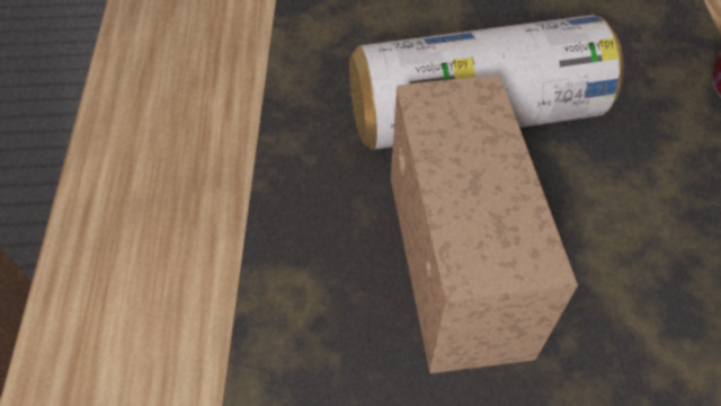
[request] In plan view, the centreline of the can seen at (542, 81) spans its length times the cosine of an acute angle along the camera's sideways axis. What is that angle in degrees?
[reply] around 11 degrees
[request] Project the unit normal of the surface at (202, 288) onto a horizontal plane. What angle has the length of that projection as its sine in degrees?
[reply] around 0 degrees
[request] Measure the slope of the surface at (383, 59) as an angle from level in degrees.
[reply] around 3 degrees
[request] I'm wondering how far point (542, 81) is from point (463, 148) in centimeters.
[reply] around 8 centimeters
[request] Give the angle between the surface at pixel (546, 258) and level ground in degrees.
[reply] around 0 degrees
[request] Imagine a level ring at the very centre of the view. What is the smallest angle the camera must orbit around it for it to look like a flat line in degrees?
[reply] around 54 degrees
